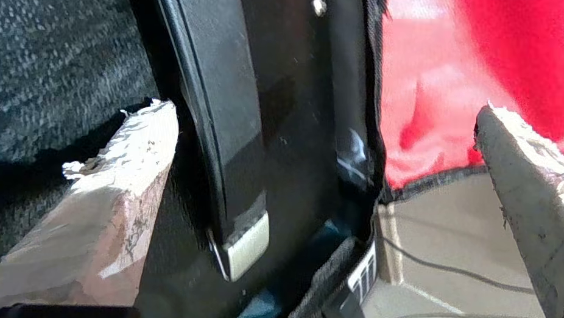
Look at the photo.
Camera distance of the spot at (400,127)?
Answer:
About 0.254 m.
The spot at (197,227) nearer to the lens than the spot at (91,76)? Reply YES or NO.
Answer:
NO
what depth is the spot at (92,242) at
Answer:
The depth is 0.074 m.
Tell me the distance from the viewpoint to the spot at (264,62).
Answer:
The spot at (264,62) sits about 0.171 m away.
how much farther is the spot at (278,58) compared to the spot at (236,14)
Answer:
That's about 0.046 m.
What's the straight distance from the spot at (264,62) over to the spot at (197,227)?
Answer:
Around 0.076 m, point to point.
